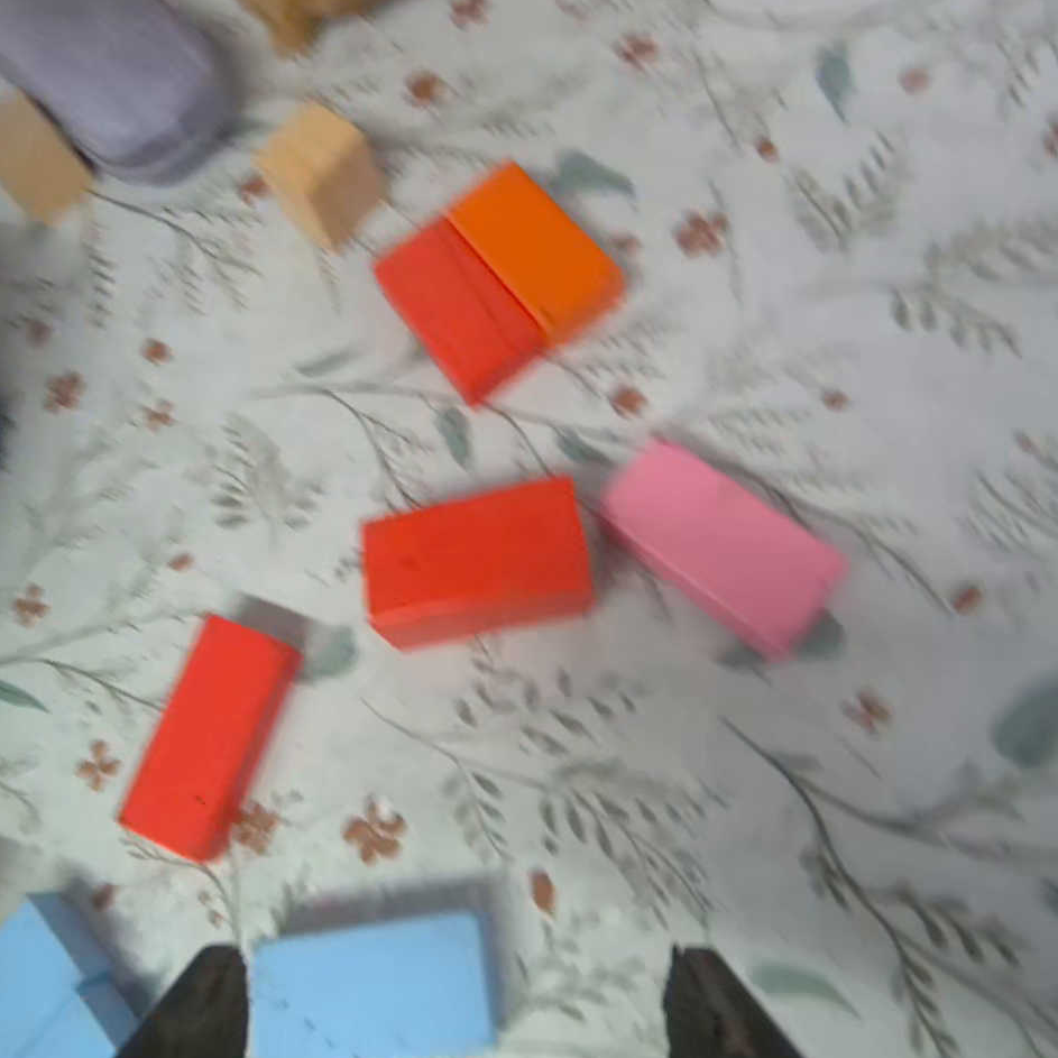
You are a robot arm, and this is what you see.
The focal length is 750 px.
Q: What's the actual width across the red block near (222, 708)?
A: roughly 3.1 centimeters
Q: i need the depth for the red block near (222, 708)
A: roughly 21.5 centimeters
